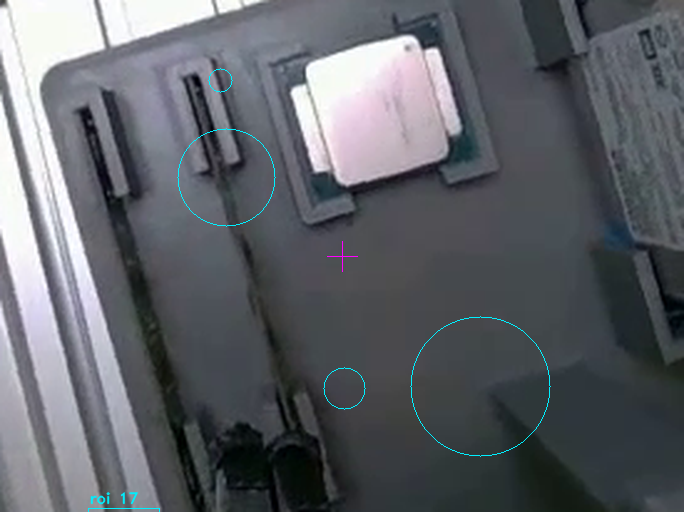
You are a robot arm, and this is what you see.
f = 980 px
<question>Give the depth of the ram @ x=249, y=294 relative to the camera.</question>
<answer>0.325m</answer>
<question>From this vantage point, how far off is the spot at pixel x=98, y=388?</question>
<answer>0.335m</answer>
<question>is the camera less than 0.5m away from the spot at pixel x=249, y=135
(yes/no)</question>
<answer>yes</answer>
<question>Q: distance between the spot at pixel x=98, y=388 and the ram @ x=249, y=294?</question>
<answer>0.064m</answer>
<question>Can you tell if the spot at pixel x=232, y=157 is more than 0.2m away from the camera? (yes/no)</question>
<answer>yes</answer>
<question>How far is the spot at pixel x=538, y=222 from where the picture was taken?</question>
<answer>0.333m</answer>
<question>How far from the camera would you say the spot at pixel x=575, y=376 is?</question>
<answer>0.325m</answer>
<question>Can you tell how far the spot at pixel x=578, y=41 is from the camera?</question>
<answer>0.293m</answer>
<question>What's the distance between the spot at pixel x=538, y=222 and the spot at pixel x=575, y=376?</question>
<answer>0.050m</answer>
